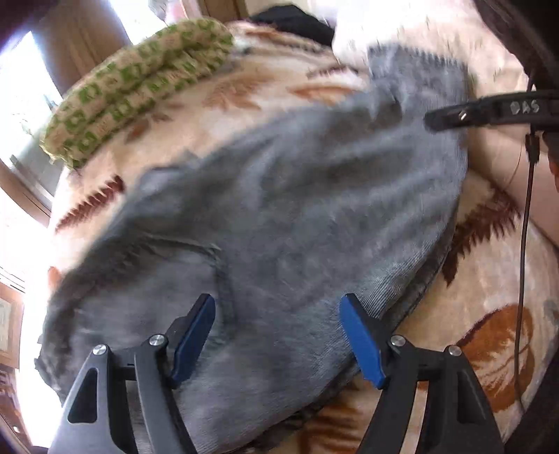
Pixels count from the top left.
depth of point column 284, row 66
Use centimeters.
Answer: 32.5cm
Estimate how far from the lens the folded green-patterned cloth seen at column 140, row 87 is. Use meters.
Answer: 0.286m
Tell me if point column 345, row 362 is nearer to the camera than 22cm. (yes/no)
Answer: Yes
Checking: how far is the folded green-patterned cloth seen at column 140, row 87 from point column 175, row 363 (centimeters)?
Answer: 48.2cm
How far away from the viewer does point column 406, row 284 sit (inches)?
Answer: 4.3in
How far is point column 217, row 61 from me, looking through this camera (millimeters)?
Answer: 347mm
